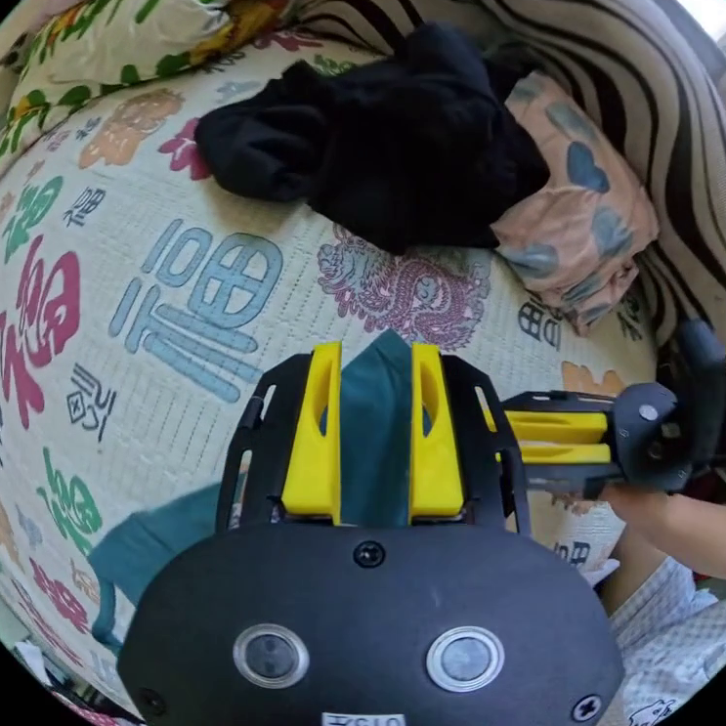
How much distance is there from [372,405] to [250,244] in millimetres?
166

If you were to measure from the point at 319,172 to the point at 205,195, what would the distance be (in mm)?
115

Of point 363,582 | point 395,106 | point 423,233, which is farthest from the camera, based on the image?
point 423,233

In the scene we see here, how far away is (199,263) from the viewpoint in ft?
0.650

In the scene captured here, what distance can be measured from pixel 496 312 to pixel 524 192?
0.114 m

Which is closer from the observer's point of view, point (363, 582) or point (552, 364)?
point (363, 582)

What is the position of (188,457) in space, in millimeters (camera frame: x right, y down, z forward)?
(-131, 73, 177)

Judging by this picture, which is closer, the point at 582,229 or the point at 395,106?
the point at 395,106

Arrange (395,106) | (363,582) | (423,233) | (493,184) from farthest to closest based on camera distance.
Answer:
(423,233), (493,184), (395,106), (363,582)

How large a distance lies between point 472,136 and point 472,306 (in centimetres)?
14.4

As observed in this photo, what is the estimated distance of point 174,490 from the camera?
17.1 cm

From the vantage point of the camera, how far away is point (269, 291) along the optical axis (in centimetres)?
20.4

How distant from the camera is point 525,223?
0.202 metres

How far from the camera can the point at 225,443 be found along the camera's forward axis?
0.183m

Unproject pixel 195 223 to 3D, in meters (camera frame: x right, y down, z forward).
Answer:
(-0.154, -0.123, 0.202)

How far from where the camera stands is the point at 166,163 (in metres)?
0.206

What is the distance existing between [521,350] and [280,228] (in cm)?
24.9

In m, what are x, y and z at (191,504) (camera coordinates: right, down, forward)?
(-0.130, 0.108, 0.169)

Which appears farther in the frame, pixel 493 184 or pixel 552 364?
pixel 552 364

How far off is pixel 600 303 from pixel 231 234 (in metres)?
0.369

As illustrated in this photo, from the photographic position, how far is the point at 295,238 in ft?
0.702

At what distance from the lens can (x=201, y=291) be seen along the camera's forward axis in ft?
0.641

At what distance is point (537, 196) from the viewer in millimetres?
186
